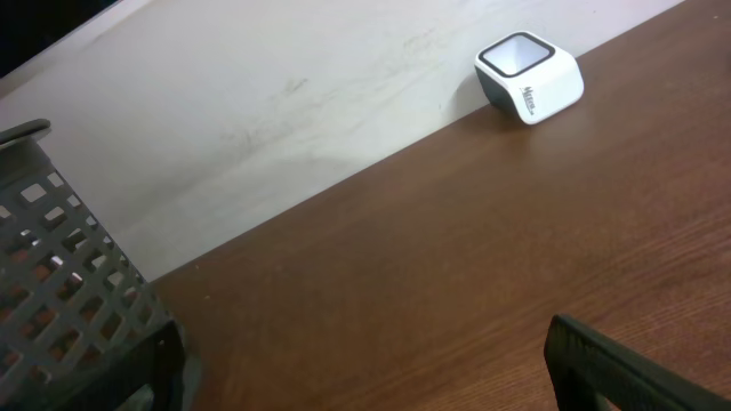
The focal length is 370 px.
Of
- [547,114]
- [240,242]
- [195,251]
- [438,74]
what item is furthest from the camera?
[195,251]

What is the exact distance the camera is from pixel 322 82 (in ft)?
1.867

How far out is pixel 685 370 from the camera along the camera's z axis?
19.8 centimetres

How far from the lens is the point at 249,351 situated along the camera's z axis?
0.393 m

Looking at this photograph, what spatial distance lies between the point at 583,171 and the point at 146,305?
44.0 centimetres

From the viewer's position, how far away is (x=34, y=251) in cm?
26.6

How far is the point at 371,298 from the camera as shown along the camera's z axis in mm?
365

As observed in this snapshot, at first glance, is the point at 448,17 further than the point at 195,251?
No

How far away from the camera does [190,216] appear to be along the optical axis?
650mm

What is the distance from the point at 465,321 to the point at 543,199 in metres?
0.151

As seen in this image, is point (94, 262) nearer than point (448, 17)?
Yes

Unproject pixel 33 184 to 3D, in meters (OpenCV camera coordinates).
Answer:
(-0.258, -0.017, 0.285)

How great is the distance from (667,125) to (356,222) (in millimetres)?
352

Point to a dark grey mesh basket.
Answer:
[57, 284]

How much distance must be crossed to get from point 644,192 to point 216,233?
624 mm

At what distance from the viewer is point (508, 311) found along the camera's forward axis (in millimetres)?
280

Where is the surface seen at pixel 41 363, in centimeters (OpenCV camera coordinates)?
(-21.2, 10.3, 24.0)

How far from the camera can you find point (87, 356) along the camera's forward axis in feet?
0.889
